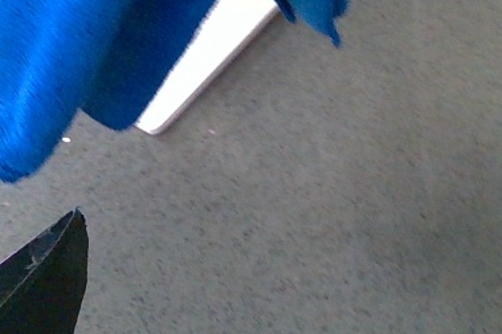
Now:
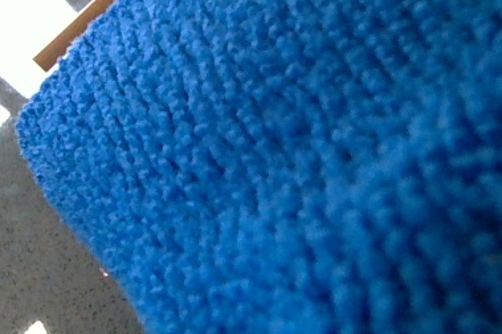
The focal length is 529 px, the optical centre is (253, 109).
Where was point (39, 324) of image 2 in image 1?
hidden
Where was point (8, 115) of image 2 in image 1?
out of view
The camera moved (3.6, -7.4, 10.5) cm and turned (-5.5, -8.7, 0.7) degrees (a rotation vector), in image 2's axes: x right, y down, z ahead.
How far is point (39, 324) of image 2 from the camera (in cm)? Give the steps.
In image 1: hidden, so can't triangulate
Depth ≈ 39.2 cm
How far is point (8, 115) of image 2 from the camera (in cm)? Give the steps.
In image 1: out of view, so can't triangulate
Depth ≈ 57.6 cm
